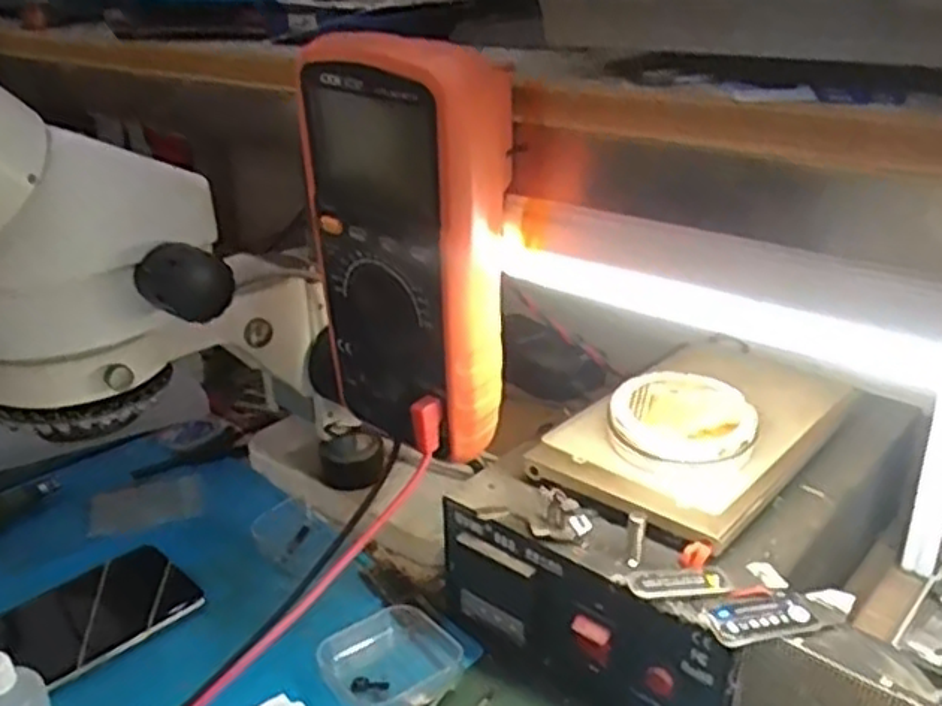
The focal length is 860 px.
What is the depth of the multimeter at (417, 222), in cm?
37.0
